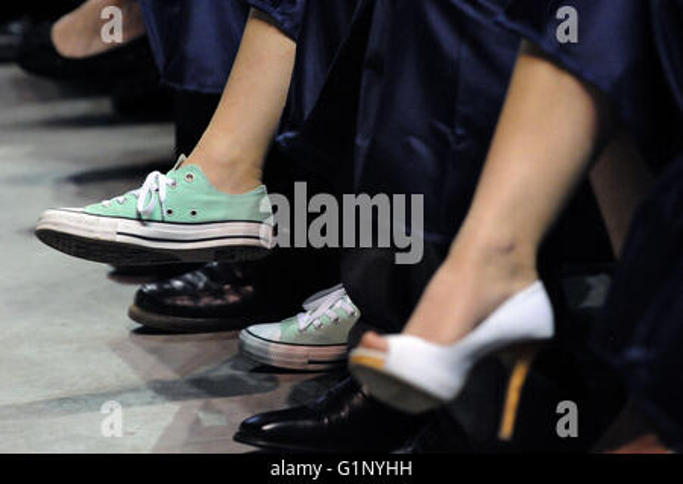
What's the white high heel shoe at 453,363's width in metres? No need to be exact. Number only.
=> 0.1
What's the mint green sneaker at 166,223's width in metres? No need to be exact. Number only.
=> 0.1
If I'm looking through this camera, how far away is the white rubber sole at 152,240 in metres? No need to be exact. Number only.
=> 2.0
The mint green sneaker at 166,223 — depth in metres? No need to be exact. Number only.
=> 2.0
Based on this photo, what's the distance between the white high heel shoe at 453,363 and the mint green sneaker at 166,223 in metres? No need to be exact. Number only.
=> 0.5
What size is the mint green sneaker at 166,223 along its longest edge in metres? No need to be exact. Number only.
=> 0.3
